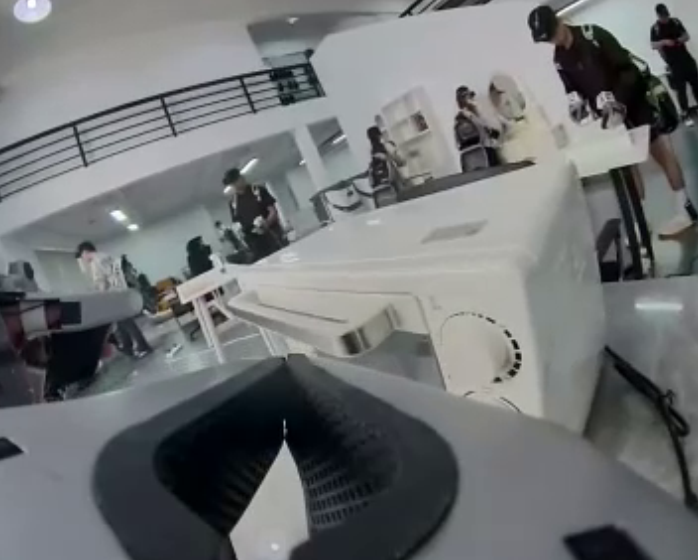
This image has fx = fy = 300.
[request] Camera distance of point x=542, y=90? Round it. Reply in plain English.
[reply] Somewhere near 2.6 m.
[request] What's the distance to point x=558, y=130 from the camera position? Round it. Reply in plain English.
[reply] Maybe 2.7 m.
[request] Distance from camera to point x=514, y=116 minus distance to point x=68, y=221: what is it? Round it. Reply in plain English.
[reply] -0.5 m.
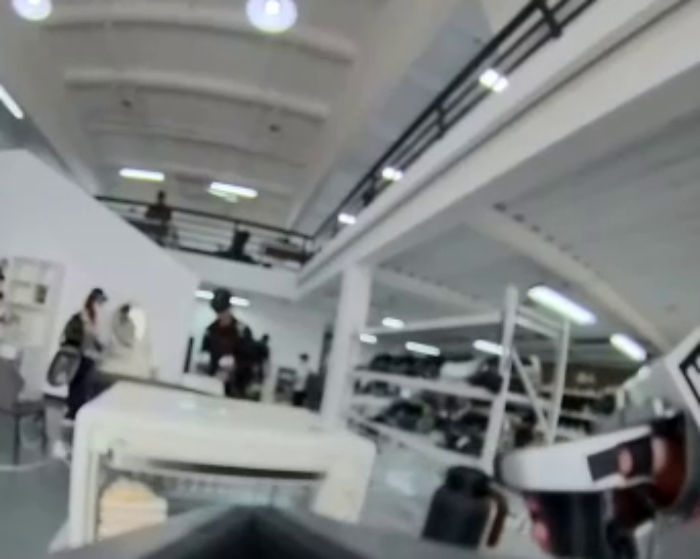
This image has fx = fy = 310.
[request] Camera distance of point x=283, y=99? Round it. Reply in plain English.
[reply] Somewhere near 5.2 m.
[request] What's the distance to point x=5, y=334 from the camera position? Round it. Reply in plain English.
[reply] Maybe 2.2 m.
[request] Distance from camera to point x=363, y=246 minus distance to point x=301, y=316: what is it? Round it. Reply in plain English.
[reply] -2.3 m.
